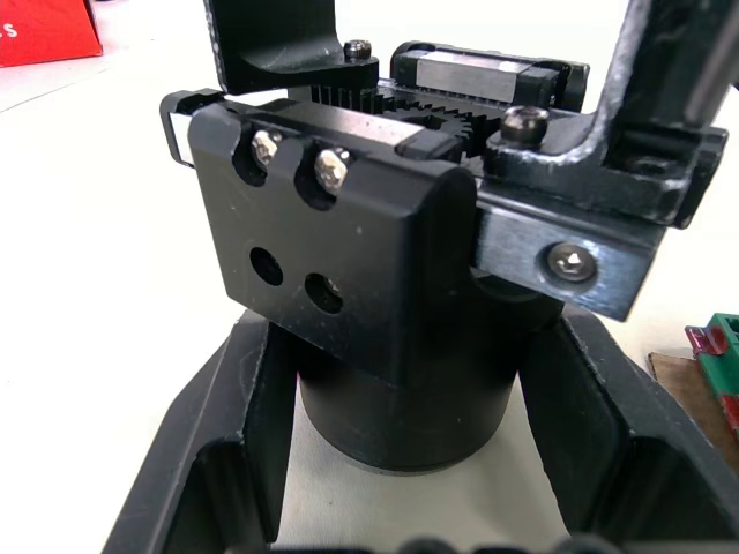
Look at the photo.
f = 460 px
The camera sees pixel x=252, y=356 at a depth of 7 cm.
From the viewpoint of this photo, pixel x=128, y=252 is 15 cm away.
Going straight from pixel x=159, y=52 to pixel x=95, y=84 covers 7 cm.
